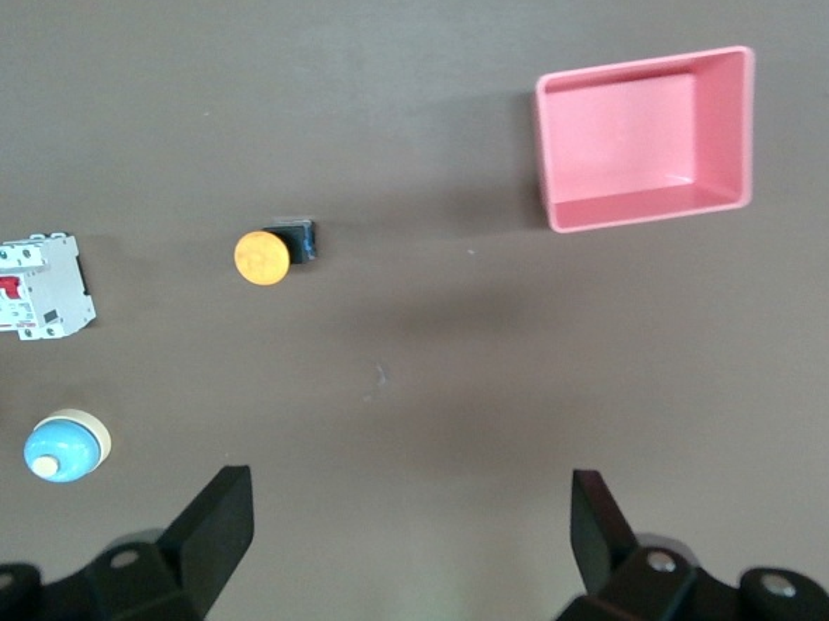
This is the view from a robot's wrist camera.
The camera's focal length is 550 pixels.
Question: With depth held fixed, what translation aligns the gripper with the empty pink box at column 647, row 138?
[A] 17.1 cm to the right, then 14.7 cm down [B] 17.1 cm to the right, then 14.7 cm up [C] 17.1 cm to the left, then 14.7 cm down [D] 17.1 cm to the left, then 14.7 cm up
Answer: B

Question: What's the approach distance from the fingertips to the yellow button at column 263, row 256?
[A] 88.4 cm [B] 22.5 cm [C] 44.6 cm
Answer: B

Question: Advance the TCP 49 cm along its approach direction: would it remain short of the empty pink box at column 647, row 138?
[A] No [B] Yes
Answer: A

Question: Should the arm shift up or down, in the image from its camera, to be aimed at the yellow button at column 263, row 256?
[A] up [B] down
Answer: A

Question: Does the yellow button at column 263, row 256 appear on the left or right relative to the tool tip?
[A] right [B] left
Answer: B

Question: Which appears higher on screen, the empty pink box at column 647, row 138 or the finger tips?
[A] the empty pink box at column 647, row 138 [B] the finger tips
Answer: A

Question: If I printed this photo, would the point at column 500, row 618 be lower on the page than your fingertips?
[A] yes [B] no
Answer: A

